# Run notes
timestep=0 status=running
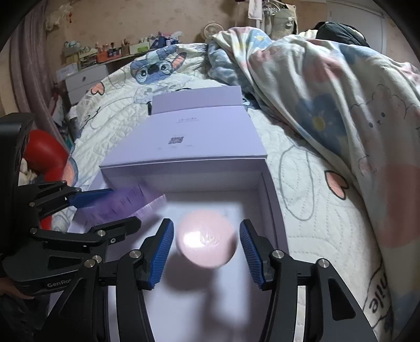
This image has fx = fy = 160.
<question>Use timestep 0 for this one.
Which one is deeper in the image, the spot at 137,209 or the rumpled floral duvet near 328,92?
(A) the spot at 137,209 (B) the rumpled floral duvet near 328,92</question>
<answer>B</answer>
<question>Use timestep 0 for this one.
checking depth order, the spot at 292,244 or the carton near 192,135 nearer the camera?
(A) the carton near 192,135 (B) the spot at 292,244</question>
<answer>B</answer>
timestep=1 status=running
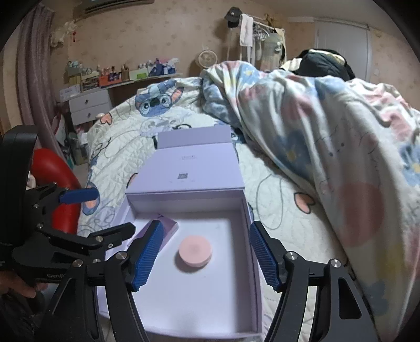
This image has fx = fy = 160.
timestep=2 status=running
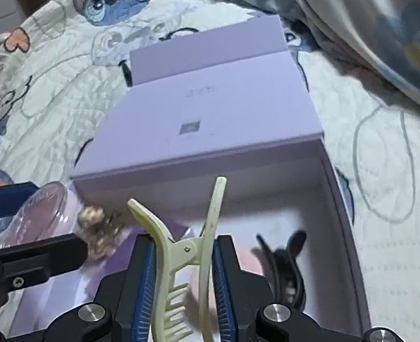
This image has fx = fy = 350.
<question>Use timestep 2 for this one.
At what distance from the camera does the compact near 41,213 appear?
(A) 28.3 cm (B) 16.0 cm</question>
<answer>B</answer>
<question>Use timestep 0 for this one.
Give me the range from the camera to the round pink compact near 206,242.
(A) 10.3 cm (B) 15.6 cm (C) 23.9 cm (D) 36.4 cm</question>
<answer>A</answer>
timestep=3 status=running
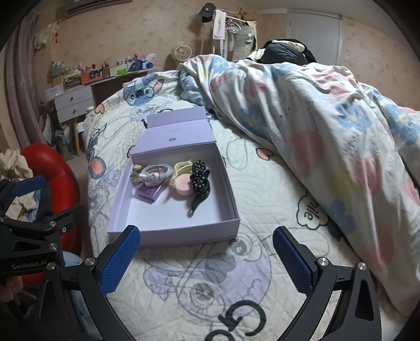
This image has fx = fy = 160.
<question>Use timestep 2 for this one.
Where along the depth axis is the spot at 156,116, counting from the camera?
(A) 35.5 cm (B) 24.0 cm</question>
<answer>A</answer>
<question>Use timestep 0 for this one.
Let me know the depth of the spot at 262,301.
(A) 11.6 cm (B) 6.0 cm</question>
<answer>A</answer>
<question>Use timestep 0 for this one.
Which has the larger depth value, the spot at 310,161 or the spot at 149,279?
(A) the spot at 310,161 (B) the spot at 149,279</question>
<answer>A</answer>
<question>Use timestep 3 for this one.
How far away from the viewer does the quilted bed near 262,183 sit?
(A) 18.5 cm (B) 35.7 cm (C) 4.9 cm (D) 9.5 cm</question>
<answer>B</answer>
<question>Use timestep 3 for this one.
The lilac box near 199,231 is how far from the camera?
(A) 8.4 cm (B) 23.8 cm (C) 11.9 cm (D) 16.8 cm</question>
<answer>B</answer>
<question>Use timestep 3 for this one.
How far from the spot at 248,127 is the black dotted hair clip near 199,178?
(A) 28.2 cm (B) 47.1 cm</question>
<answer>A</answer>
